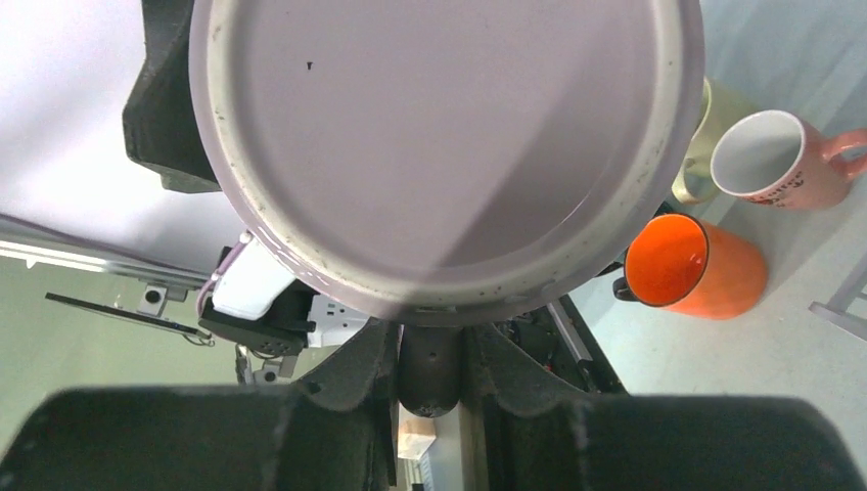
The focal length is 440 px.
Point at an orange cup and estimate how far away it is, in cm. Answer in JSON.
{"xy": [681, 263], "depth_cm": 42.7}
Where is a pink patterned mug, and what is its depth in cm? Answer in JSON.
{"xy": [757, 178], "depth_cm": 34.9}
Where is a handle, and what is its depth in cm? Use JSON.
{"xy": [832, 148], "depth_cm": 30.3}
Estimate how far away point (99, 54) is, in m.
0.59
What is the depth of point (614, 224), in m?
0.08
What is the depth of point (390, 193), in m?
0.09
